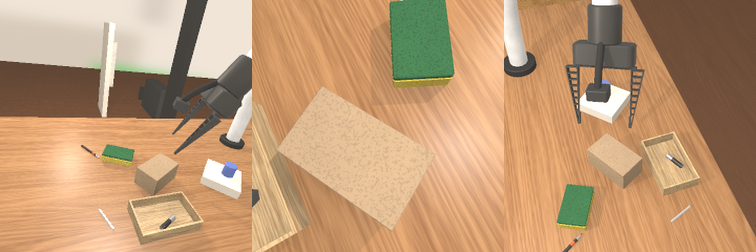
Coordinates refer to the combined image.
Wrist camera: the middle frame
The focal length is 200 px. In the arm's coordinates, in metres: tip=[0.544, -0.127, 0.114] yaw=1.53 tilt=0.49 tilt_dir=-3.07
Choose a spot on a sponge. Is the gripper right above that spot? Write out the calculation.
Sponge: pixel (420, 43)
Spot straight below the gripper: (385, 185)
Error right in the image ≈ 0.034 m
Error up in the image ≈ 0.132 m
Image right, in the arm's axes = (cos(yaw), sin(yaw)) = (cos(1.53), sin(1.53)) = (0.041, 0.999)
Image up, in the arm's axes = (-sin(yaw), cos(yaw)) = (-0.999, 0.041)
Move = error right × image right + error up × image up = 0.034 × (0.041, 0.999) + 0.132 × (-0.999, 0.041) = (-0.130, 0.039) m
New position = tip + move = (0.544, -0.127) + (-0.130, 0.039) = (0.414, -0.088) m
Length of the move = √((-0.130)² + 0.039²) = 0.136 m
Lined up (within 0.02 m)? 0.136 ≥ 0.02, so no
